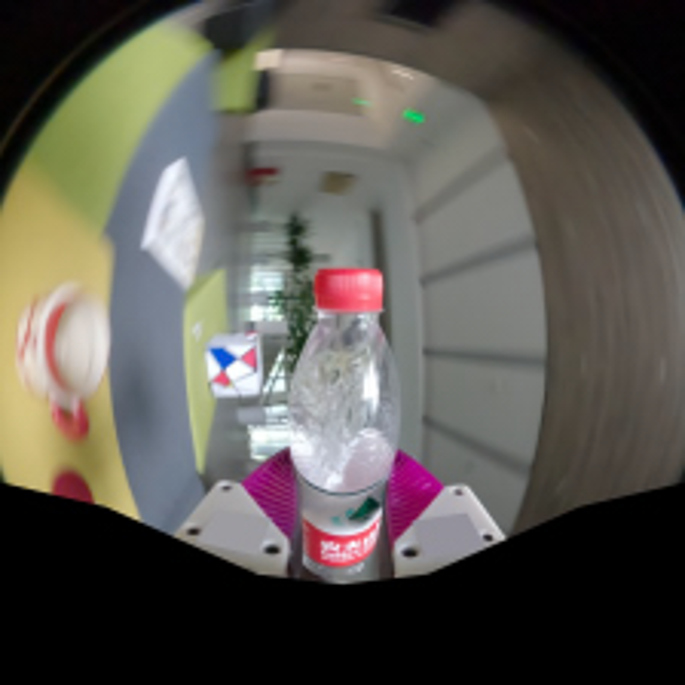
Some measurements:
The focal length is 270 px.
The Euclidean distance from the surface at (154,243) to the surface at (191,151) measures 34.7 centimetres.
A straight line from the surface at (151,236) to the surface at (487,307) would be 331.3 centimetres long.
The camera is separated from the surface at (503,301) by 265.2 centimetres.
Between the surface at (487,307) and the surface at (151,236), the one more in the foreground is the surface at (151,236).
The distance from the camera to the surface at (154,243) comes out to 43.7 centimetres.
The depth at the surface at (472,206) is 291.5 centimetres.
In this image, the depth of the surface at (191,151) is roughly 51.7 centimetres.
